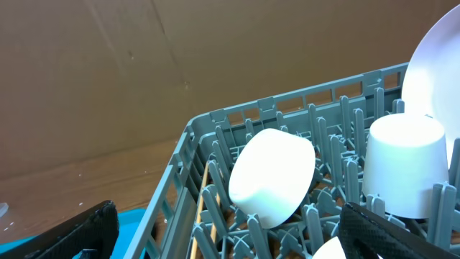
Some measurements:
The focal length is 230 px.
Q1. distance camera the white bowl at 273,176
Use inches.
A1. It's roughly 9.0 inches from the lens.

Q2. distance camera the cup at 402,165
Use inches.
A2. It's roughly 8.2 inches from the lens.

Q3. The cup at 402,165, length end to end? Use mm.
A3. Approximately 102 millimeters.

